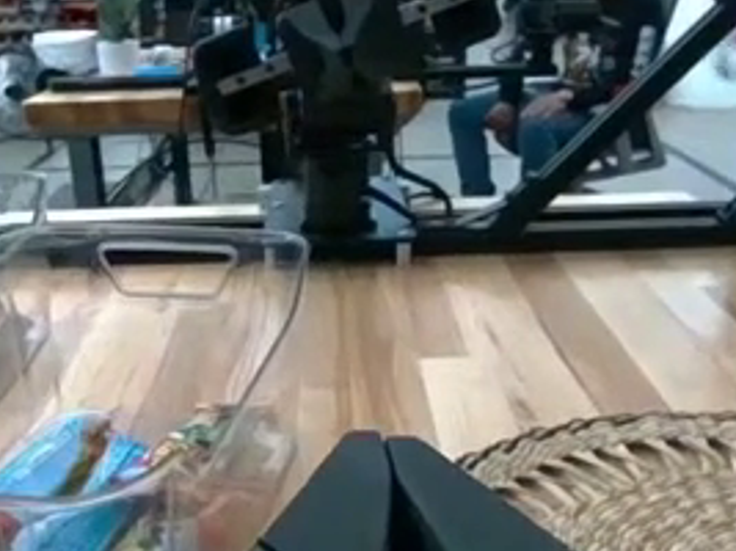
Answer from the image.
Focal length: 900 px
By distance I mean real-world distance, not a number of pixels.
Q: Please give distance of the spot at (45, 511) from the spot at (698, 483).
A: The direct distance between the spot at (45, 511) and the spot at (698, 483) works out to 28.9 cm.
Q: Please give distance of the spot at (720, 323) from the spot at (50, 122).
A: The direct distance between the spot at (720, 323) and the spot at (50, 122) works out to 154.2 cm.
Q: Please give distance of the spot at (401, 516) from the spot at (384, 400).
A: The direct distance between the spot at (401, 516) and the spot at (384, 400) works out to 43.0 cm.
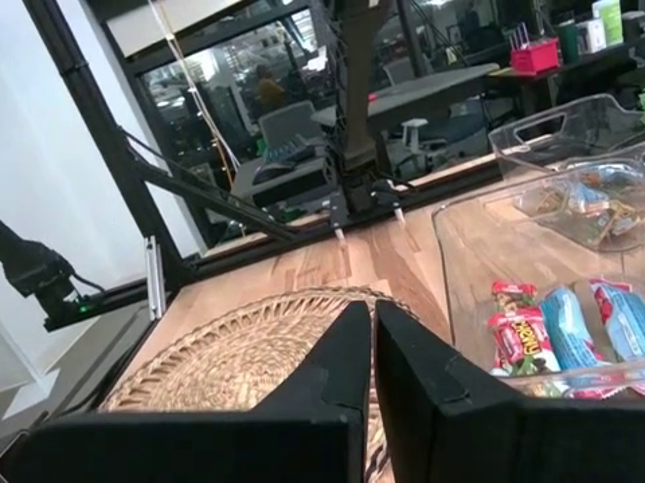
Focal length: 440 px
Q: Please give distance of the spot at (516, 54) from the spot at (186, 405).
A: The direct distance between the spot at (516, 54) and the spot at (186, 405) works out to 249.2 cm.
Q: Please give distance of the spot at (61, 128) from the spot at (437, 228).
A: The direct distance between the spot at (61, 128) and the spot at (437, 228) works out to 356.0 cm.
Q: Please give distance of the spot at (77, 207) from the spot at (593, 260).
A: The direct distance between the spot at (77, 207) and the spot at (593, 260) works out to 361.3 cm.
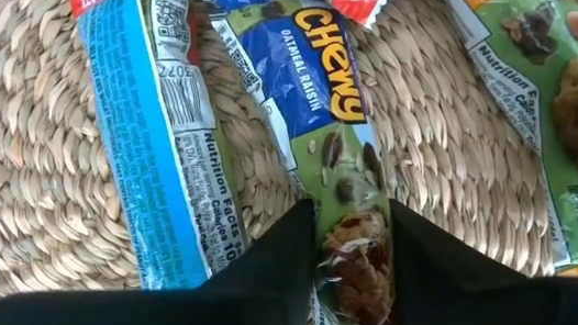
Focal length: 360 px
Q: Please give distance of the spot at (414, 236) from the spot at (144, 33).
A: The direct distance between the spot at (414, 236) and the spot at (144, 33) works out to 8.3 cm.
Q: Please give distance of the spot at (12, 164) from the spot at (186, 34).
A: The direct distance between the spot at (12, 164) and the spot at (186, 34) works out to 7.9 cm.
Q: Please give distance of the spot at (206, 316) from the spot at (160, 113).
A: The direct distance between the spot at (206, 316) and the spot at (160, 113) works out to 6.6 cm.
